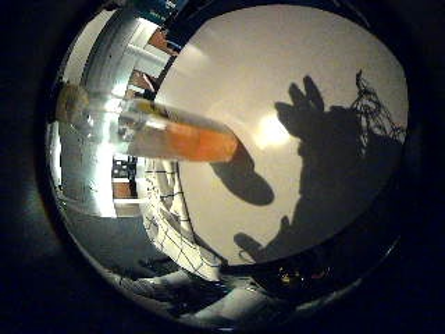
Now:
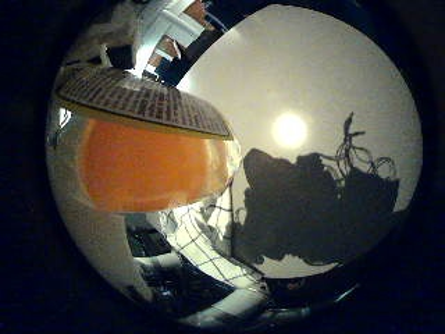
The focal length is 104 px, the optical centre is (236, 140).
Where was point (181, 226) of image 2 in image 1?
[159, 224]
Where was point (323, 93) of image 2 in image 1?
[218, 74]
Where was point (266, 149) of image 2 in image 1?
hidden
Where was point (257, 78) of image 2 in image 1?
[186, 87]
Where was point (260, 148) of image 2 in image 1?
hidden
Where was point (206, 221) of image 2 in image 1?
[169, 210]
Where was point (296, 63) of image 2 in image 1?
[206, 63]
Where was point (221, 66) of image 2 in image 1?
[170, 87]
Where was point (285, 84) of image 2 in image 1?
[198, 82]
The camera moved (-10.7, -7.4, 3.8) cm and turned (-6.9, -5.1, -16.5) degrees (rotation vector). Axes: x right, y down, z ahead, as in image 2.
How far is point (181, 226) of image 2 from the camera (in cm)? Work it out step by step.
Same point in image 1: (159, 224)
Lens distortion: too large to triangulate
Estimated depth ≈ 18.8 cm
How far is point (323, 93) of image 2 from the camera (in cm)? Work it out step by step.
Same point in image 1: (218, 74)
Lens distortion: too large to triangulate
Estimated depth ≈ 11.6 cm
